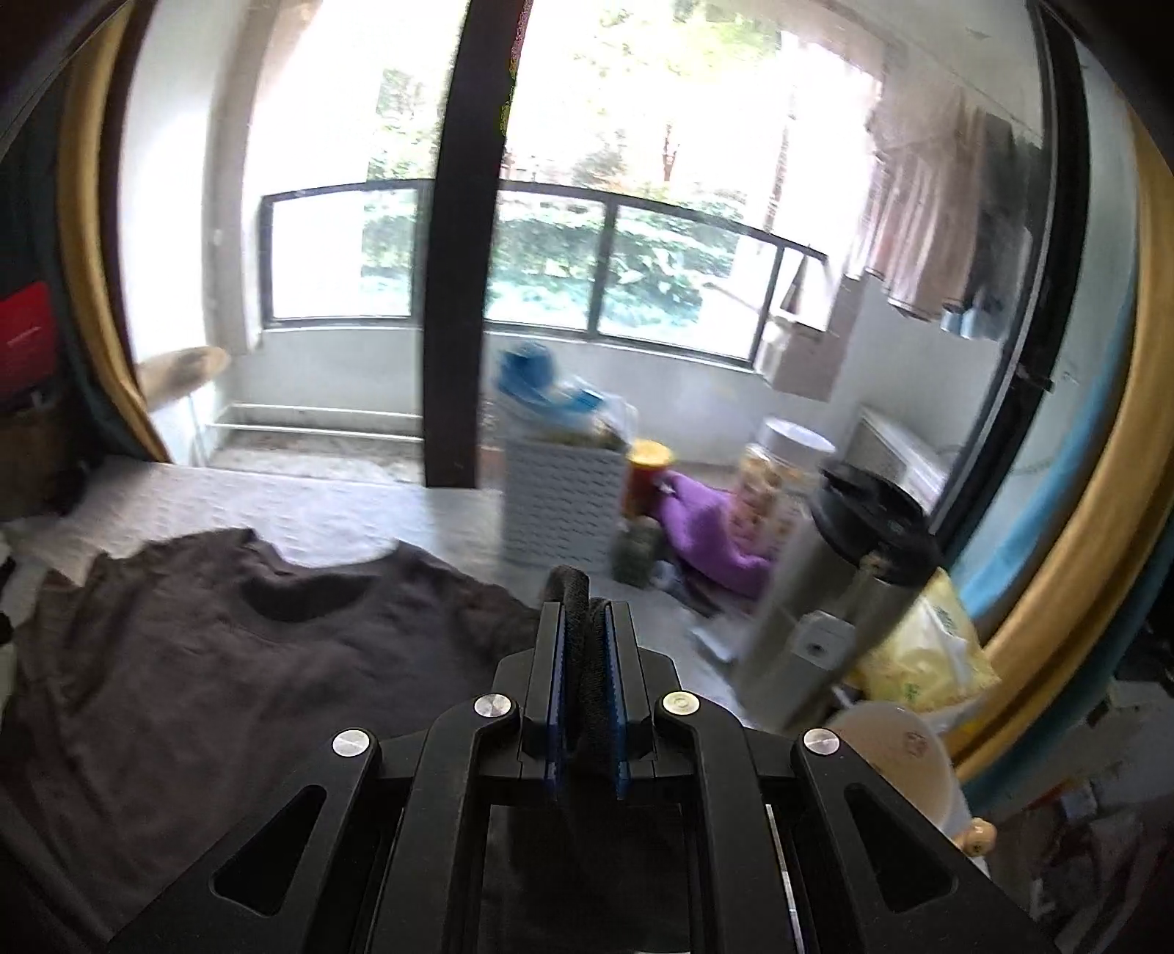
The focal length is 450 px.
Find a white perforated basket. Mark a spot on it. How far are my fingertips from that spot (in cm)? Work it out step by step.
Where the fingertips would meet: at (587, 628), depth ≈ 12.9 cm
White perforated basket: at (560, 514), depth ≈ 34.2 cm
Forward = object depth − fingertip depth = 34.2 − 12.9 = 21.3 cm
Right of the fingertips ≈ -1.9 cm
Down from the fingertips ≈ -2.8 cm
Total distance = √(forward² + right² + down²) = √(21.3² + (-1.9)² + (-2.8)²) = 21.6 cm
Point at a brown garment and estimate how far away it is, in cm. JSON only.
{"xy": [275, 671], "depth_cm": 23.8}
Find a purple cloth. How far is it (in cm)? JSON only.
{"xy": [690, 514], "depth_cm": 35.7}
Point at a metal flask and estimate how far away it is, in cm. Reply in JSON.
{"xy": [862, 555], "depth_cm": 17.7}
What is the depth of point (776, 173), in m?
1.414
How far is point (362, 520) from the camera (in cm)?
38.8
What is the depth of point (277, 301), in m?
1.551
